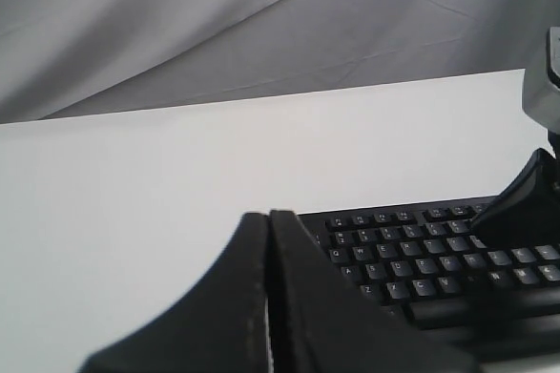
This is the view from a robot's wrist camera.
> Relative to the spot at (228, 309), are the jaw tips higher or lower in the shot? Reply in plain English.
In the shot, the jaw tips appear higher than the spot at (228, 309).
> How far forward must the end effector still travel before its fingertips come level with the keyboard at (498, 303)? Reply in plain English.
16.4 cm.
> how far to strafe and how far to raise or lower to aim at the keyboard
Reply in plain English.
About 15.9 cm right and 14.8 cm down.
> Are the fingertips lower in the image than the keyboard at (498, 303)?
No.
